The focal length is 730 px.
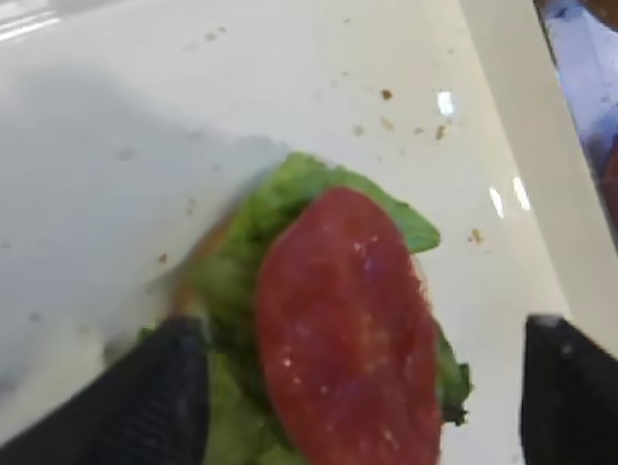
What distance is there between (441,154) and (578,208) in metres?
0.059

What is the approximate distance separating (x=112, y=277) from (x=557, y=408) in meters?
0.119

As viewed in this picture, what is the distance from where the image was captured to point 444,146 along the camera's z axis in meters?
0.250

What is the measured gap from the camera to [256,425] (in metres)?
0.179

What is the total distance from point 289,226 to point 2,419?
0.078 metres

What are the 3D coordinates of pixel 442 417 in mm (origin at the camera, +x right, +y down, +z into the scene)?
(40, 54, 218)

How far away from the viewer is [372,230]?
191mm

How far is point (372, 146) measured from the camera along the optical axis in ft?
0.761

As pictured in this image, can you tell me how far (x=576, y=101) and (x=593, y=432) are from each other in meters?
0.186

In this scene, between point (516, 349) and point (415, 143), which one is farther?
point (516, 349)

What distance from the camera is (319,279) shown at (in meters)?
0.173

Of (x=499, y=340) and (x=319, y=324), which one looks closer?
(x=319, y=324)

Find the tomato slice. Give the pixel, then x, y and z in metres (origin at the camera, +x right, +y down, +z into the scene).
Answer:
(348, 346), at (0.009, 0.027, 0.176)

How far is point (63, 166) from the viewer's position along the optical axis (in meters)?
0.180

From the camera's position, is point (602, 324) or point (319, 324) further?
point (602, 324)

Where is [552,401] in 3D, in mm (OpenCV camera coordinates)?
(34, 24, 104)

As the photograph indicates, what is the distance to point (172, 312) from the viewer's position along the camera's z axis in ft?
0.628

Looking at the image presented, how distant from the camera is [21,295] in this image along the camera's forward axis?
0.175 metres
